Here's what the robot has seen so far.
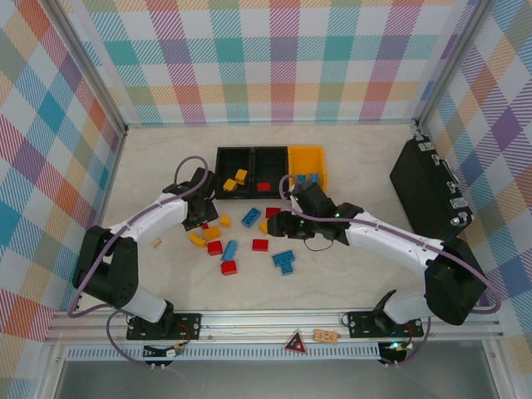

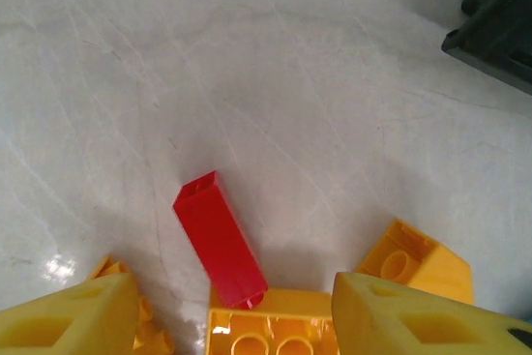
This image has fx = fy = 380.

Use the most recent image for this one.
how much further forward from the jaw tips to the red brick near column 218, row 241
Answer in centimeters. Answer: 2.6
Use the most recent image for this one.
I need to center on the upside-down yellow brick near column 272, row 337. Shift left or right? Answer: right
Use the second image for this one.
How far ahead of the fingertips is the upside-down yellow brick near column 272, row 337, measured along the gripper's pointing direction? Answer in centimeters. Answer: 2.3
